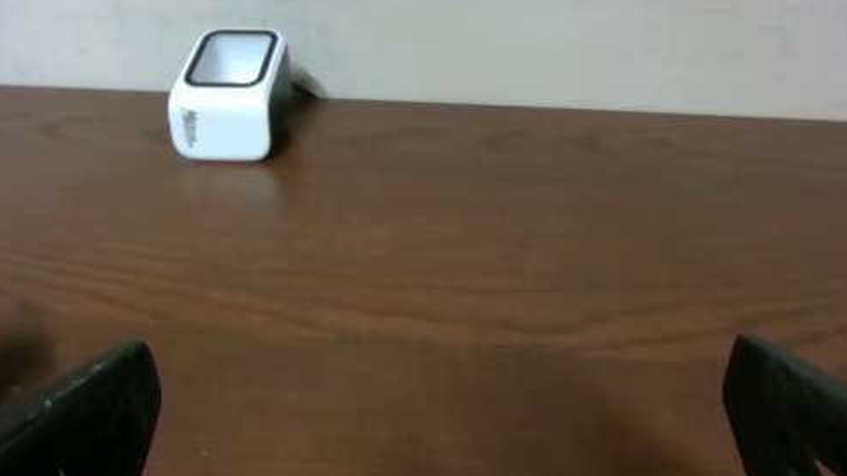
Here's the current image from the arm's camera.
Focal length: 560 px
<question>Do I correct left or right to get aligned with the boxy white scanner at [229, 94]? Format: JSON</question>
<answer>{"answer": "left"}</answer>
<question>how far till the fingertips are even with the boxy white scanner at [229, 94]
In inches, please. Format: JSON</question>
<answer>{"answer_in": 15.2}</answer>
